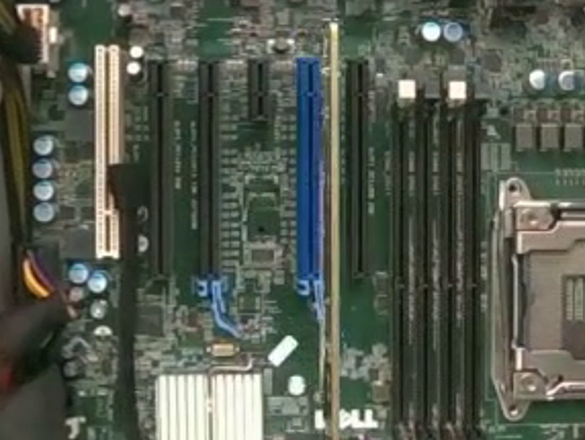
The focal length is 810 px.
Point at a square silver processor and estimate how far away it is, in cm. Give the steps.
Position in the image: (581, 269)
Edges: (578, 200), (581, 399)
Size in pixels = sqrt((581 - 578)^2 + (399 - 200)^2) = 199 px
Actual size ≈ 8.4 cm
Distance from the camera = focal length * actual size / size in pixels = 810 * 8.4 / 199 = 34.2 cm
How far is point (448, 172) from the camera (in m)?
0.34
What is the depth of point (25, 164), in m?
0.33
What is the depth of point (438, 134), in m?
0.34
